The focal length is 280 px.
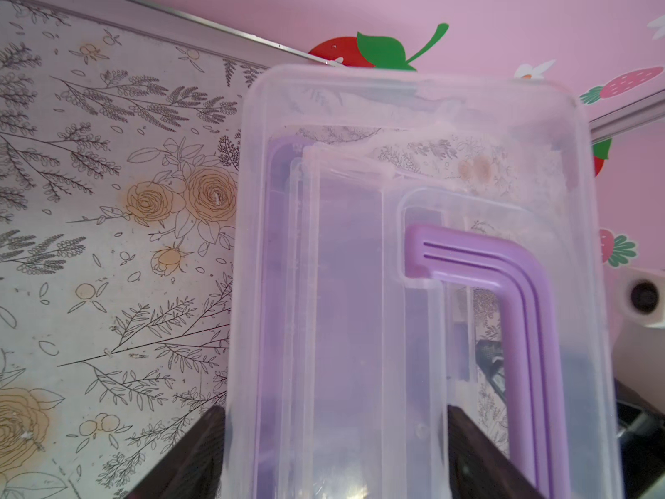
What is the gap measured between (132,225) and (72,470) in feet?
0.46

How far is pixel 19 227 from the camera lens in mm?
165

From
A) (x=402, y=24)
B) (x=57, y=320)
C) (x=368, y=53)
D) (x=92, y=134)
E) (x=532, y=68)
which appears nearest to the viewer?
(x=57, y=320)

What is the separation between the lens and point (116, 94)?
19.7 centimetres

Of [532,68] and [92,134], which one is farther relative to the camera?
[532,68]

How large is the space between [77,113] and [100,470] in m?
0.21

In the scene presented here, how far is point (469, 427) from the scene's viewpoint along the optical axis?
0.256ft

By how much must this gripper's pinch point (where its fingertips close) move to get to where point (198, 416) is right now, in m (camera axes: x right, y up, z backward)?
(-0.095, -0.055, -0.101)

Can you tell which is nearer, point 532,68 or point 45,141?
point 45,141

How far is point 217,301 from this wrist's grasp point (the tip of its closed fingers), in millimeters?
147

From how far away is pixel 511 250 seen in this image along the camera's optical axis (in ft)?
0.26

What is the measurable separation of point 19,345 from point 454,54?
435 millimetres

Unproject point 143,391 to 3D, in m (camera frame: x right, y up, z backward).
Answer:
(-0.124, -0.087, -0.181)

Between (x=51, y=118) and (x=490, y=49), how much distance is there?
0.40 m

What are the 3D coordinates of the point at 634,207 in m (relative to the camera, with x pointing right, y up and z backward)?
(0.537, 0.069, -0.491)

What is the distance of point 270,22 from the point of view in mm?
259

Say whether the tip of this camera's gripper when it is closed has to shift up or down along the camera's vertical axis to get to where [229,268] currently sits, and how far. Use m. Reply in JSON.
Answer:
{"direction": "up", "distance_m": 0.040}

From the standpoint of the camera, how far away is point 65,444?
160 mm

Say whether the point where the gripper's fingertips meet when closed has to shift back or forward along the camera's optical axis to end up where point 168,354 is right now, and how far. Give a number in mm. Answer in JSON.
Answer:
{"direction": "forward", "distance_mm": 98}

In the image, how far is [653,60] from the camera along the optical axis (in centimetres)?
37.6

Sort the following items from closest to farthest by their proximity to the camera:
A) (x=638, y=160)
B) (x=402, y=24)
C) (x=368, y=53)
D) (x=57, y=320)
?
(x=57, y=320)
(x=402, y=24)
(x=368, y=53)
(x=638, y=160)

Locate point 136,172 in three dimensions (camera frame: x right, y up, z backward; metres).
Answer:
(-0.134, 0.049, -0.196)

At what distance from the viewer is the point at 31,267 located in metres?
0.17

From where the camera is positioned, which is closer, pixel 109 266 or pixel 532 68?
pixel 109 266

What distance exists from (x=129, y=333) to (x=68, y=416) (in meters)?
0.05

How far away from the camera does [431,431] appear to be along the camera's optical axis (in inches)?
4.57

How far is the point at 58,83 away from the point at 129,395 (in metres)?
0.19
